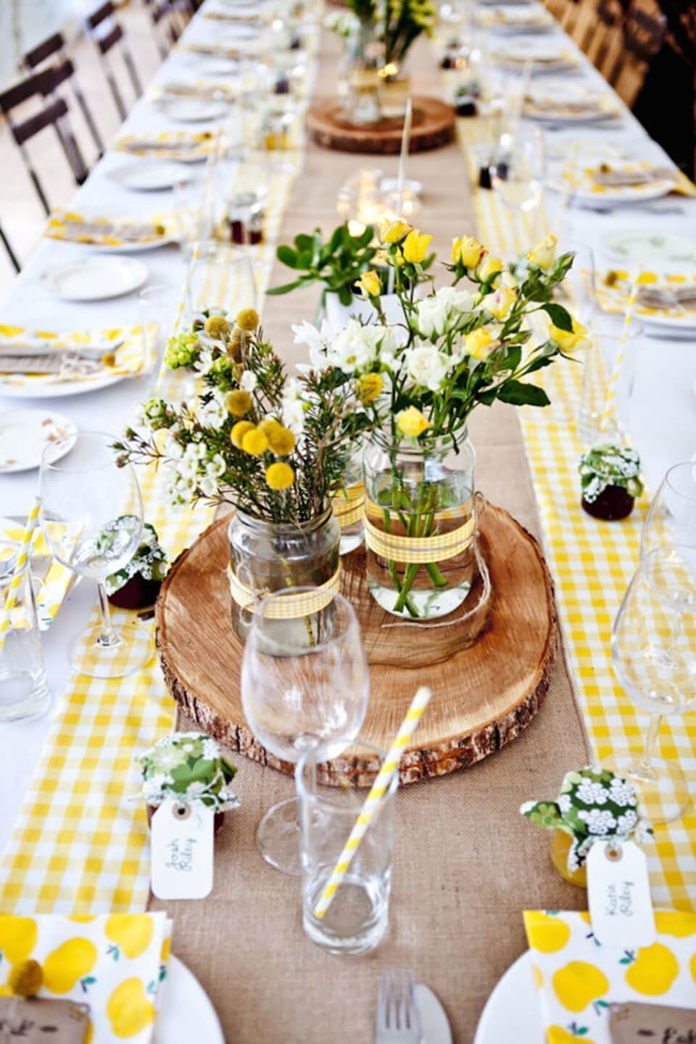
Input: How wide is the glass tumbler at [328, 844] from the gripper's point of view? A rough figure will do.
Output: Around 6cm
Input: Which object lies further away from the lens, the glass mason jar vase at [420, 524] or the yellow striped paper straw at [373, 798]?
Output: The glass mason jar vase
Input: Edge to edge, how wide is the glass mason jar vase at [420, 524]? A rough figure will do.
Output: Around 9cm
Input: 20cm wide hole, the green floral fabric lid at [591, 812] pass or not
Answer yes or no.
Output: Yes
